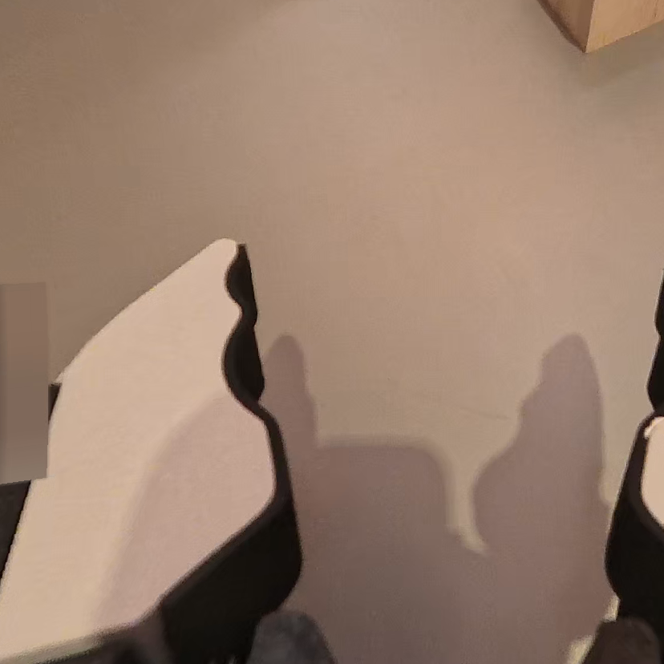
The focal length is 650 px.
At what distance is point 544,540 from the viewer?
19.1cm

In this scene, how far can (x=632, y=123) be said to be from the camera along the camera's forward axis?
0.755 feet

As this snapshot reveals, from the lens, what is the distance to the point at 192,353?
99 mm

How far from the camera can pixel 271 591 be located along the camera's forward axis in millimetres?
78
